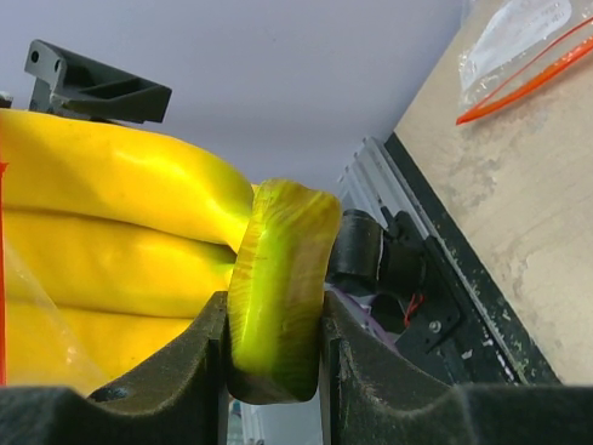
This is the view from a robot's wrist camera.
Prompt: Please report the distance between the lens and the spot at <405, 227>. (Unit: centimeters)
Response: Somewhere near 65.2 centimeters.

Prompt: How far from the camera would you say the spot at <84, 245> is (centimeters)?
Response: 16.4 centimeters or so.

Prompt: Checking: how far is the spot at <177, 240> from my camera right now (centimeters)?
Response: Its depth is about 16.6 centimeters.

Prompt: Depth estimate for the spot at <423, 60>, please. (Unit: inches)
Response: It's 29.2 inches away.

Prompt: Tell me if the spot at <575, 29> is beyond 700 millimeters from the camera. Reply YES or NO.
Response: NO.

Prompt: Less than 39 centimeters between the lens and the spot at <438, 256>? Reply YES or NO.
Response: NO.

